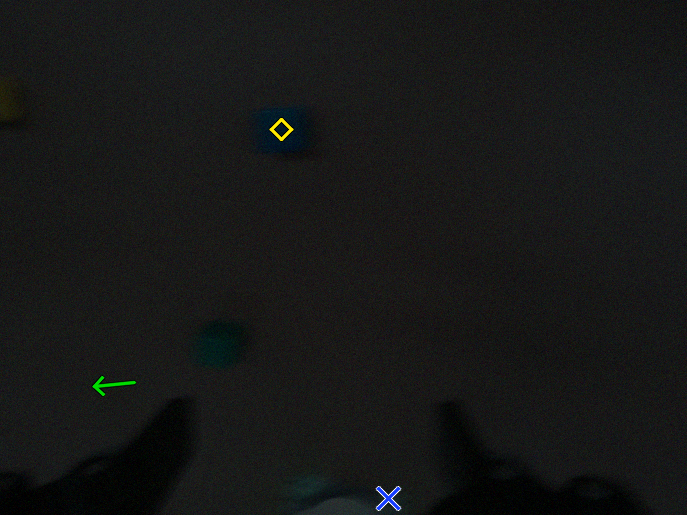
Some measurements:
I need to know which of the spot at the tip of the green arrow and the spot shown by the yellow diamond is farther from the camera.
the spot at the tip of the green arrow
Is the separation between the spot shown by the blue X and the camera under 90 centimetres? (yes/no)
yes
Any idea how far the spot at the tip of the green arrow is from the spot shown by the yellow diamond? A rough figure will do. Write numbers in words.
fifty-two centimetres
